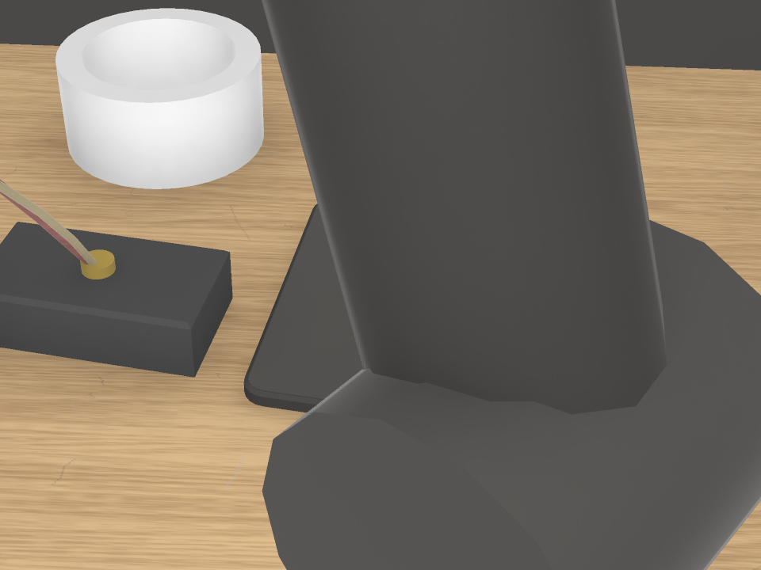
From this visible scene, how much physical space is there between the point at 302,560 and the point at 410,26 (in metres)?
0.137

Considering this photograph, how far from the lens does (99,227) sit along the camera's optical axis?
1.948ft

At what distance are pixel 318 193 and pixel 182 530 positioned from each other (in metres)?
0.216

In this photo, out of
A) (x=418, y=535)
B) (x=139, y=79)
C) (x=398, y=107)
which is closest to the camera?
(x=398, y=107)

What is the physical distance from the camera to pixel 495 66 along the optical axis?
0.230 metres

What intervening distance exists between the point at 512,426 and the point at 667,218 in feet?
1.241

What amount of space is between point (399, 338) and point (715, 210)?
0.392m

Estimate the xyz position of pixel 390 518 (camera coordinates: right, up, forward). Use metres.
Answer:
(0.002, -0.049, 0.269)

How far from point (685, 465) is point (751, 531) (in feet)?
0.659

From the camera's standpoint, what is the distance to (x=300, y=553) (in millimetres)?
302

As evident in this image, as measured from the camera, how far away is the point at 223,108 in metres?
0.609

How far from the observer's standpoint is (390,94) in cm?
23.4

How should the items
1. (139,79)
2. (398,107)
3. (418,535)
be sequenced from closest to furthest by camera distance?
(398,107)
(418,535)
(139,79)

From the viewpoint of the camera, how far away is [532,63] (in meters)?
0.233

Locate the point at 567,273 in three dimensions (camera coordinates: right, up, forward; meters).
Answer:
(0.037, 0.002, 0.250)

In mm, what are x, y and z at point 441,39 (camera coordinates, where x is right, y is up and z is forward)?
(11, 44, 227)

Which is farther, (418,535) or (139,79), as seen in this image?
(139,79)

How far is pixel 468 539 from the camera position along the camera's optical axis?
255 mm

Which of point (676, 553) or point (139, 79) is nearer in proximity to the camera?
point (676, 553)

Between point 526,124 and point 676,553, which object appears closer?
point 526,124

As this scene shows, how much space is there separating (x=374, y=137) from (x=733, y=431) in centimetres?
11.0

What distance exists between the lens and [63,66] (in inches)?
24.29

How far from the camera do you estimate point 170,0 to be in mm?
2234
